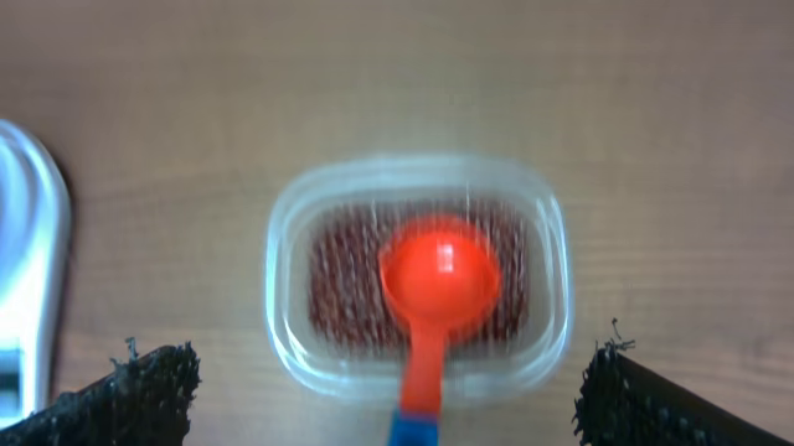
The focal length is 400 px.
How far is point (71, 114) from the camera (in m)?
0.321
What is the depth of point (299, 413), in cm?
26.6
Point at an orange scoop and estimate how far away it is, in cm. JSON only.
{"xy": [439, 262], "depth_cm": 22.8}
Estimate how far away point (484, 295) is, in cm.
22.2
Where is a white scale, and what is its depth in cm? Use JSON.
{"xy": [34, 198], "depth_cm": 28.0}
